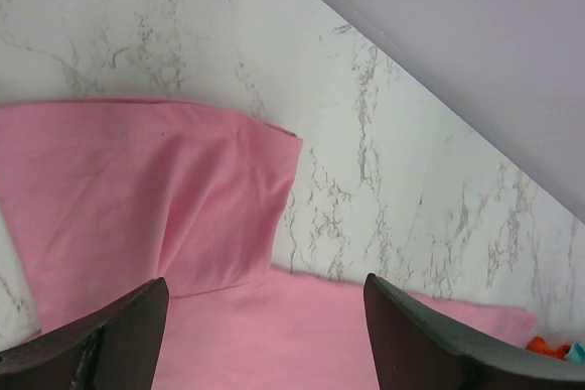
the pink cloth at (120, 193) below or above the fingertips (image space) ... above
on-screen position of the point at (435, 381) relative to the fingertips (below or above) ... below
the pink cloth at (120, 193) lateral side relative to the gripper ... left
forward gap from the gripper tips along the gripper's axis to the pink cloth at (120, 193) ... 8 cm
